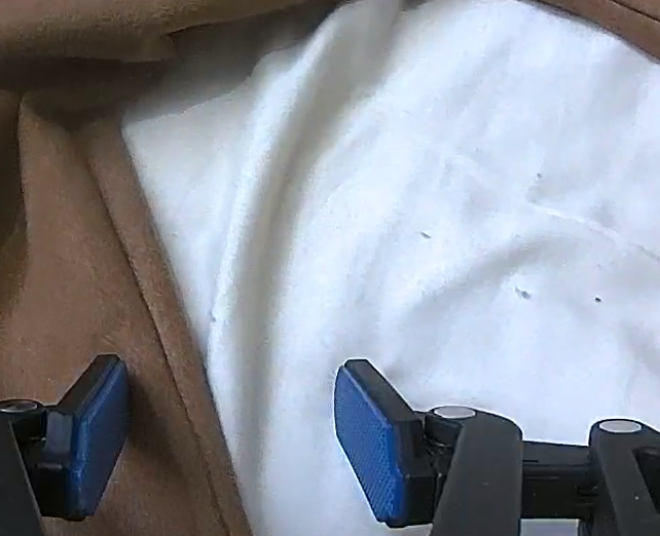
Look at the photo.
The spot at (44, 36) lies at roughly 0.176 metres from the camera.
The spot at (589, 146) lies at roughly 0.179 metres from the camera.
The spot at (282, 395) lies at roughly 0.169 metres from the camera.
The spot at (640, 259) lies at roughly 0.166 metres from the camera.
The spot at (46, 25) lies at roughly 0.176 metres from the camera.
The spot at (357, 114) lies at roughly 0.191 metres from the camera.
